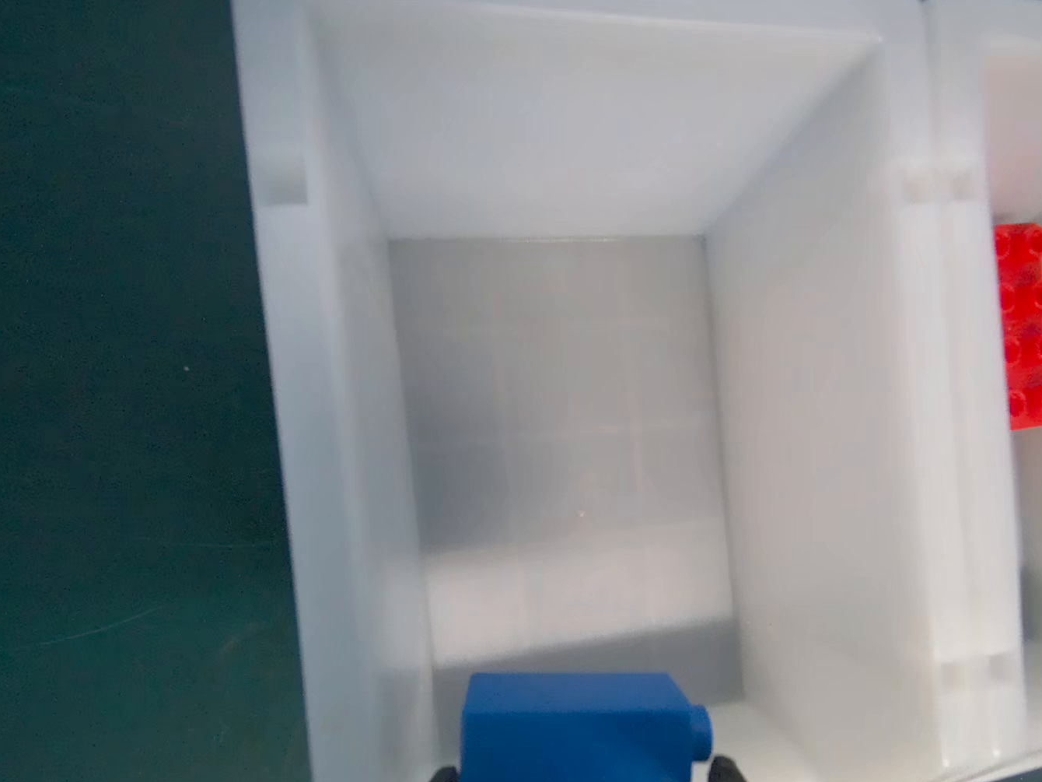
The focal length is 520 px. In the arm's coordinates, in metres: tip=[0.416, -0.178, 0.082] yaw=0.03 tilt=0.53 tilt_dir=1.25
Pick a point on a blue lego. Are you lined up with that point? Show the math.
Blue lego: at (574, 728)
Where the gripper would land: (580, 769)
Gap right in the picture ≈ -0.005 m
Gap up in the picture ≈ 0.013 m
Picture right, in the arm's axes = (cos(yaw), sin(yaw)) = (cos(0.03), sin(0.03)) = (1.000, 0.030)
Picture up, in the arm's axes = (-sin(yaw), cos(yaw)) = (-0.030, 1.000)
Move = gap right · picture right + gap up · picture up = -0.005 · (1.000, 0.030) + 0.013 · (-0.030, 1.000) = (-0.005, 0.013) m
Target = tip + move = (0.416, -0.178) + (-0.005, 0.013) = (0.411, -0.165) m
Length of the move = √((-0.005)² + 0.013²) = 0.014 m
Lined up (within 0.02 m)? 0.014 < 0.02, so yes
